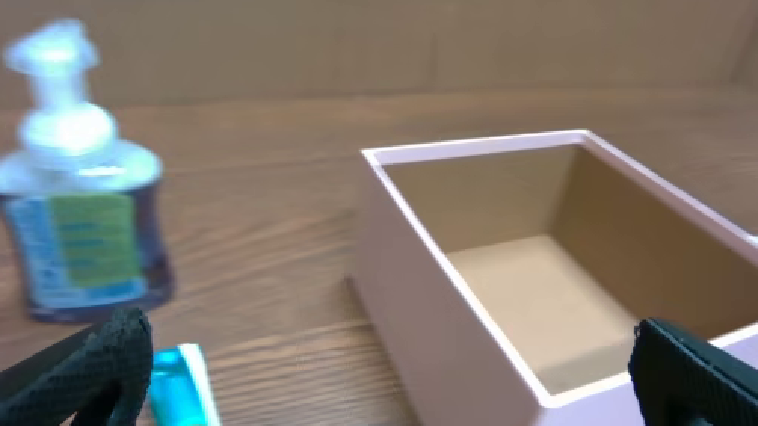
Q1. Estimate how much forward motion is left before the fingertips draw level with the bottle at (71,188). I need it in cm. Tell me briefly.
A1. Still 14.4 cm.

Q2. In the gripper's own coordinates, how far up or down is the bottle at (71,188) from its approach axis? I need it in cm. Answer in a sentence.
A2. Go 4.8 cm down.

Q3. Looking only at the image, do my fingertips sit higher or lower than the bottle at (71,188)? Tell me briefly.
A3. The fingertips are lower in the image.

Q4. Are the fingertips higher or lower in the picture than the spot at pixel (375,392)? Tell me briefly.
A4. In the picture, the fingertips appear higher than the spot at pixel (375,392).

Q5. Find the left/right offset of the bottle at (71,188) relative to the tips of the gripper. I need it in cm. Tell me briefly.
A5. Maybe 16.3 cm left.

